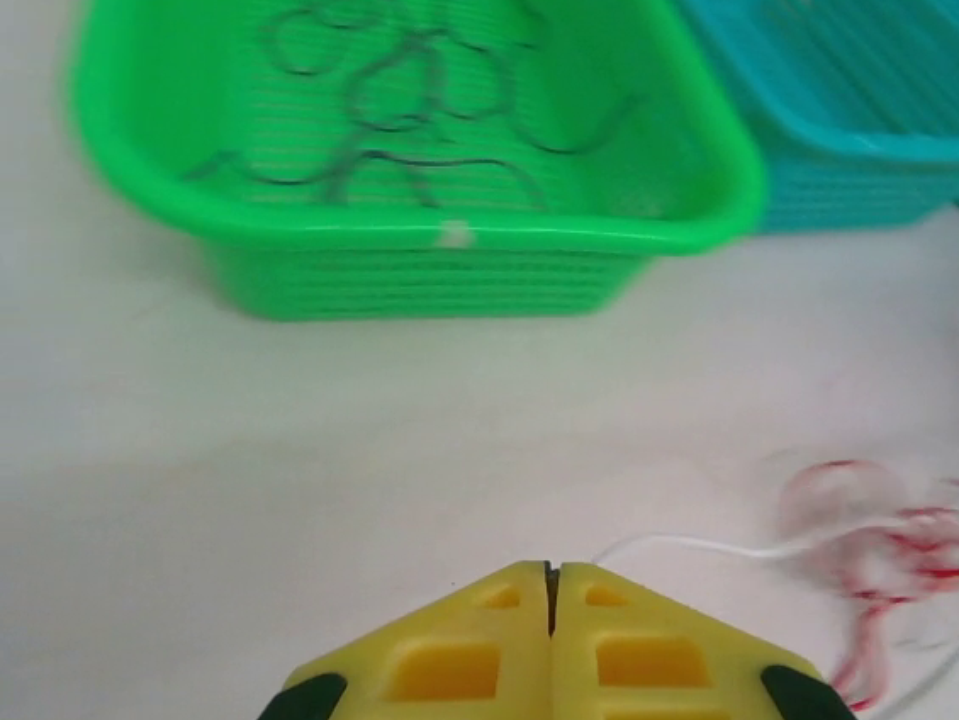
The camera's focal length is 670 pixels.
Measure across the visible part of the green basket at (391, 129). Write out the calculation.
Actual size: about 25.8 cm
Edges: (82, 131), (745, 131)
Size in the image = 745 - 82 = 663 px
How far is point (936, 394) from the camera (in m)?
0.395
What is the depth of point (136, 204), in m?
0.195
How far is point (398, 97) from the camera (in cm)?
39.3
